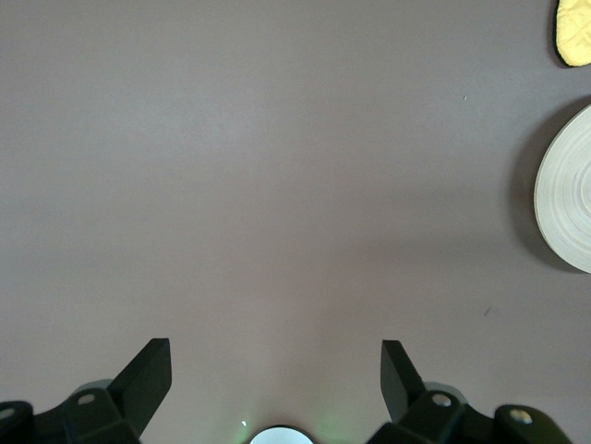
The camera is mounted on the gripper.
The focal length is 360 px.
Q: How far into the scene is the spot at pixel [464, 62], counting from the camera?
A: 563 mm
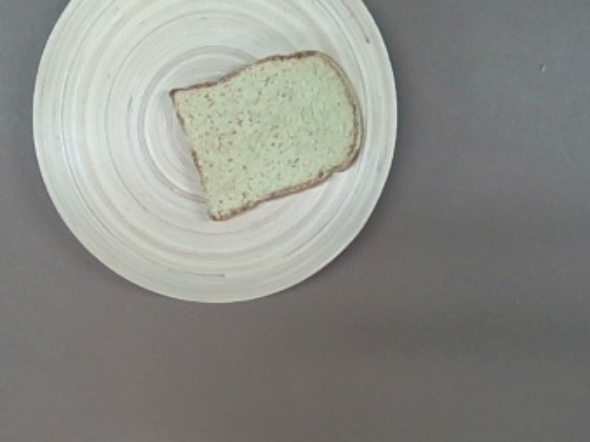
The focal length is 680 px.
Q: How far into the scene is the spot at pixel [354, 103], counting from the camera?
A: 578 mm
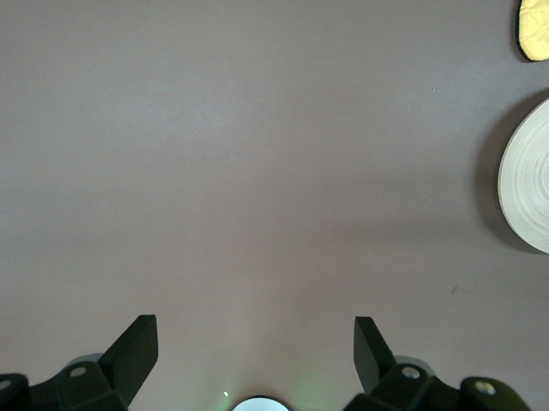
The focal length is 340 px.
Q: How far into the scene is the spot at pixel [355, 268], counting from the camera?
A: 643 mm
